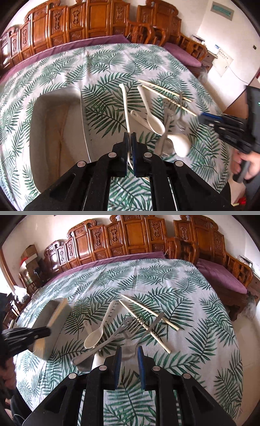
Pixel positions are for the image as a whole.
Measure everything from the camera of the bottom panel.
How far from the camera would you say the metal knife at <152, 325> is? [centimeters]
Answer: 21.2 centimeters
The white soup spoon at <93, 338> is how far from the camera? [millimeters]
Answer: 208 millimeters
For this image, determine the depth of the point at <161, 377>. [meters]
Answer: 0.068 meters
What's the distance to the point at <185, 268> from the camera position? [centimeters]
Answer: 36.6 centimeters
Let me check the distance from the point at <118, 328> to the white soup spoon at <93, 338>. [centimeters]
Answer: 6.0 centimeters
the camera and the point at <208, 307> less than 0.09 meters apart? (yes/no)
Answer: no
